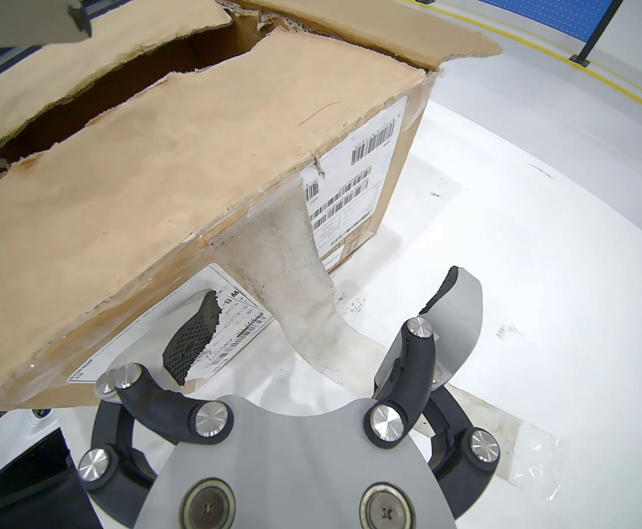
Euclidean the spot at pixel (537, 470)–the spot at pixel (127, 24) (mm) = 489
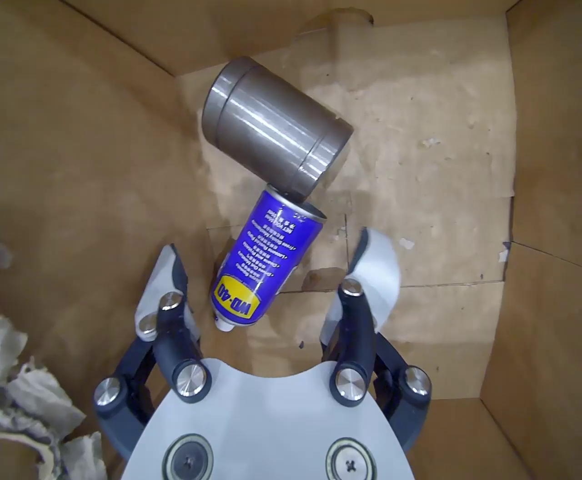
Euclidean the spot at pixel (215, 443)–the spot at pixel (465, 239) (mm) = 181
